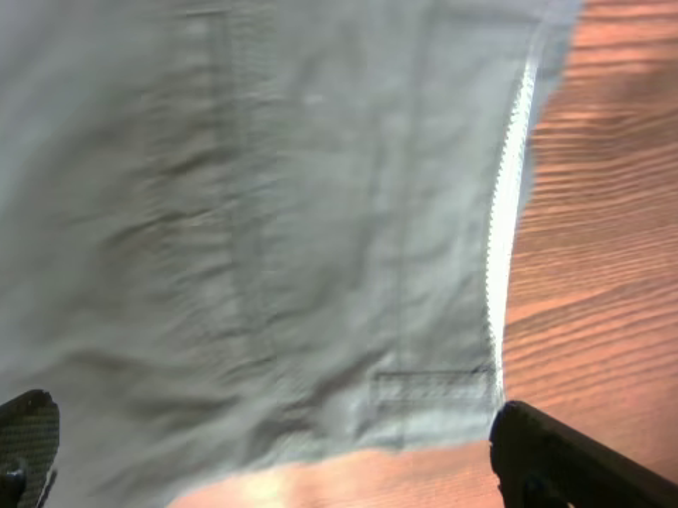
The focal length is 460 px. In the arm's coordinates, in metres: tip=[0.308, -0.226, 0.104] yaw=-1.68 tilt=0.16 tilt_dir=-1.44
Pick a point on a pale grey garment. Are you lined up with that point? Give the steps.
Pale grey garment: at (165, 223)
Spot straight below the gripper: (237, 228)
Error right in the picture ≈ -0.029 m
Error up in the picture ≈ 0.003 m
Picture right, in the arm's axes = (cos(yaw), sin(yaw)) = (cos(-1.68), sin(-1.68)) = (-0.109, -0.994)
Picture up, in the arm's axes = (-sin(yaw), cos(yaw)) = (0.994, -0.109)
Move = error right × picture right + error up × picture up = -0.029 × (-0.109, -0.994) + 0.003 × (0.994, -0.109) = (0.006, 0.028) m
Goal = tip + move = (0.308, -0.226) + (0.006, 0.028) = (0.314, -0.198) m
Distance to move = √(0.006² + 0.028²) = 0.029 m
Lined up (within 0.02 m)? 0.029 ≥ 0.02, so no
